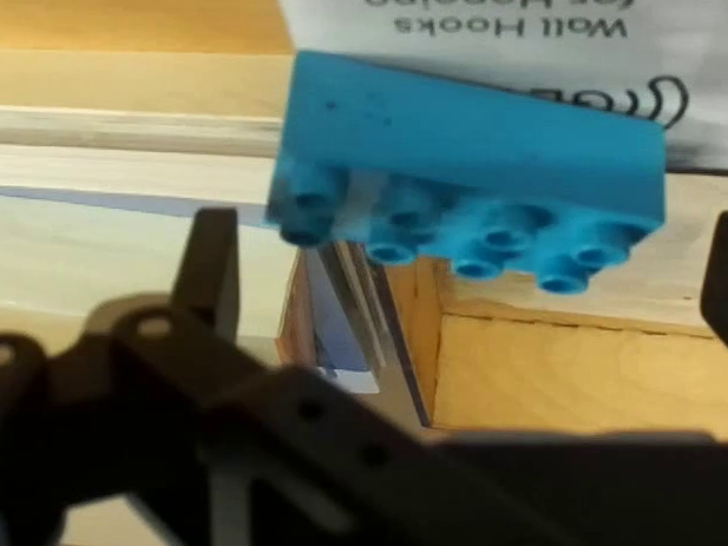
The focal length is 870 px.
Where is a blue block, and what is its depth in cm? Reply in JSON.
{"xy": [481, 176], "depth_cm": 14.2}
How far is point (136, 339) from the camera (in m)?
0.111
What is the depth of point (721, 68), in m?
0.134
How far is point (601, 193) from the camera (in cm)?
14.3
